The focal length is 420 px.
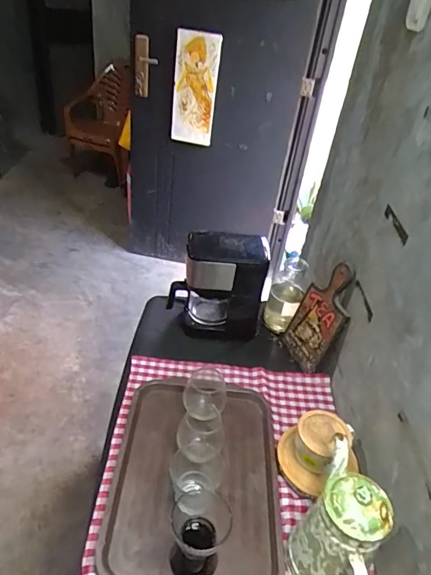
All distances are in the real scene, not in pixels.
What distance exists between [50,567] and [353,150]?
1422 mm

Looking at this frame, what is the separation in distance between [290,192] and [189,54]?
0.824m

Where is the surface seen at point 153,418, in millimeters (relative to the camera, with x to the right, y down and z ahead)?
(-130, 273, 885)

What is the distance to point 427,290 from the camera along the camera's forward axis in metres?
0.659

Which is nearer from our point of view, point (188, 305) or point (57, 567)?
point (188, 305)

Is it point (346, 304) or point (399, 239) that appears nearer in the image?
point (399, 239)

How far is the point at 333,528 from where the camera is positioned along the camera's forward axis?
598mm

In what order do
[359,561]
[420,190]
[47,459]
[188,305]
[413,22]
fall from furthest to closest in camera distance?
[47,459]
[188,305]
[413,22]
[420,190]
[359,561]

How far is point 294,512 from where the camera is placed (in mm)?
766

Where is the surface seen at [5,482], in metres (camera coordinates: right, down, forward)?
(-0.685, 0.636, 1.376)

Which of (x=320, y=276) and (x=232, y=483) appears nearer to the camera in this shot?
(x=232, y=483)

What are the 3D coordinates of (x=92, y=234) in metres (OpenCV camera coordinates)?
(-0.712, -0.309, 2.454)

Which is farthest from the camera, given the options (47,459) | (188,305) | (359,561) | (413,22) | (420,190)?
(47,459)

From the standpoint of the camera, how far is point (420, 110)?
0.738 meters

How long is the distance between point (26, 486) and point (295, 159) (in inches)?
72.24

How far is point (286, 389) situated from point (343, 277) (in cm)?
29.6

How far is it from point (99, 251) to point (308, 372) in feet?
5.444

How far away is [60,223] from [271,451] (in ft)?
6.421

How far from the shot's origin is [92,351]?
188.0cm

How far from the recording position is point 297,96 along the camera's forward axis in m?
1.920

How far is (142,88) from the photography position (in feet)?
6.180

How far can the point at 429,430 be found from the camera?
2.001 feet

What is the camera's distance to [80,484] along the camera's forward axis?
1.415m
